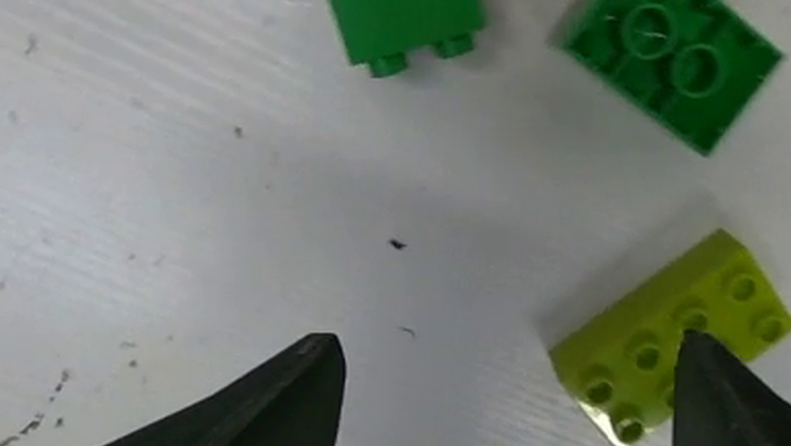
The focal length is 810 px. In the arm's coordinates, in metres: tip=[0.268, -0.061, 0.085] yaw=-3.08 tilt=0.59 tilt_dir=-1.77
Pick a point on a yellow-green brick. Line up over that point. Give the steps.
Yellow-green brick: at (617, 362)
Where the gripper would land: (441, 237)
Offset right in the image ≈ 0.046 m
Offset up in the image ≈ -0.033 m
Image right, in the arm's axes = (cos(yaw), sin(yaw)) = (cos(-3.08), sin(-3.08)) = (-0.998, -0.062)
Image up, in the arm's axes = (-sin(yaw), cos(yaw)) = (0.062, -0.998)
Move = offset right × image right + offset up × image up = 0.046 × (-0.998, -0.062) + (-0.033) × (0.062, -0.998) = (-0.048, 0.030) m
Target = tip + move = (0.268, -0.061) + (-0.048, 0.030) = (0.220, -0.031) m
Distance to move = √((-0.048)² + 0.030²) = 0.057 m
Already lined up (within 0.02 m)? 0.057 ≥ 0.02, so no
